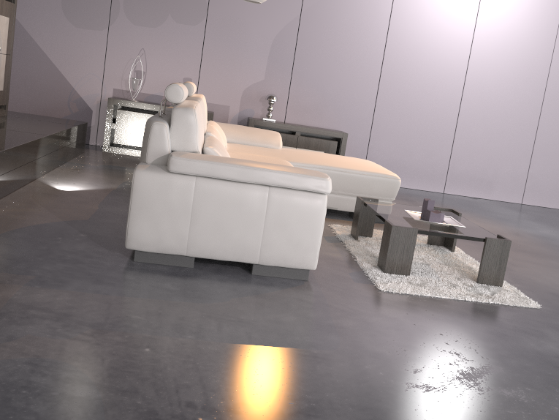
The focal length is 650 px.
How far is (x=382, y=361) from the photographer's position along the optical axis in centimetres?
236

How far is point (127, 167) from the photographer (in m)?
5.92

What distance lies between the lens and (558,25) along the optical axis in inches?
288

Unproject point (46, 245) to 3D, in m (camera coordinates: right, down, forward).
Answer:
(-1.12, 0.17, 3.18)

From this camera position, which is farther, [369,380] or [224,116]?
[224,116]

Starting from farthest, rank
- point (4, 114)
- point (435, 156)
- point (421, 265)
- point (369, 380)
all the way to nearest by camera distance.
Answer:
point (435, 156)
point (4, 114)
point (421, 265)
point (369, 380)

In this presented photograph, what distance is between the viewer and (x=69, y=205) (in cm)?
408

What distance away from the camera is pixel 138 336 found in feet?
7.47

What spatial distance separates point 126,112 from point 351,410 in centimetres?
527

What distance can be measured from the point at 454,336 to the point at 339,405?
94 cm

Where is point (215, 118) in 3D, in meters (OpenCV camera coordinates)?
(-0.71, -1.02, 7.17)

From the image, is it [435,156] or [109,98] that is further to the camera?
[435,156]

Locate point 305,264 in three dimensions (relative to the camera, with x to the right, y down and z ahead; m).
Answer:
(0.13, 0.27, 3.18)

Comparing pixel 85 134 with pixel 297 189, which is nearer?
pixel 297 189

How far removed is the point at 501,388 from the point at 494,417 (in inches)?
9.7

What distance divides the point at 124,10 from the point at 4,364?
561 cm

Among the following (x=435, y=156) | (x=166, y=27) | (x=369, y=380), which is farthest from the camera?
(x=435, y=156)

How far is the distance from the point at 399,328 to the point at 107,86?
5.20 m

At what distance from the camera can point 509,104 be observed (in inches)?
293

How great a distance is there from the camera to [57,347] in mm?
2099

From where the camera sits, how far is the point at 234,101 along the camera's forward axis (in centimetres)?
715

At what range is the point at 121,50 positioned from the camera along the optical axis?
6.94 m

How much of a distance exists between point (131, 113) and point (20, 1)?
165cm
